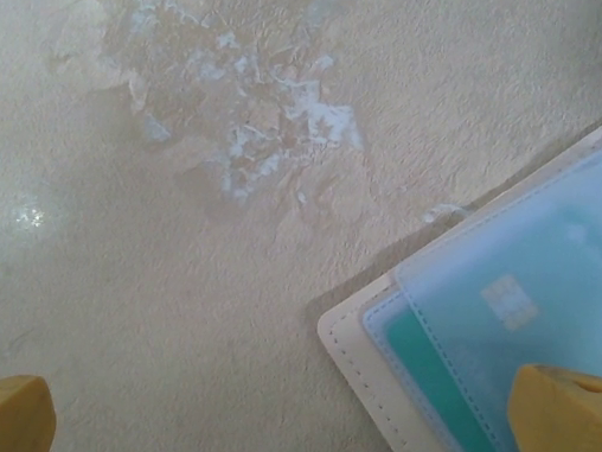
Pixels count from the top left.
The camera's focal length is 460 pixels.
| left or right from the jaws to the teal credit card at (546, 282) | Right |
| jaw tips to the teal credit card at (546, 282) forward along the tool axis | 0.7 in |
